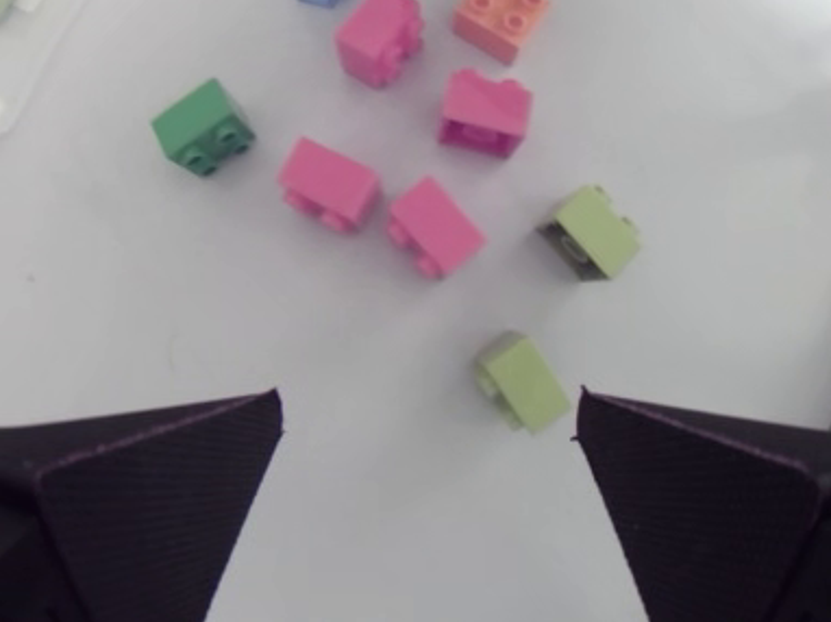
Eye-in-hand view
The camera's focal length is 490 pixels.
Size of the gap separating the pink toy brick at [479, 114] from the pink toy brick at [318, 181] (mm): 32
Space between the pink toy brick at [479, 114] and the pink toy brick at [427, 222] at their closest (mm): 23
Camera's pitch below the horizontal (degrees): 88
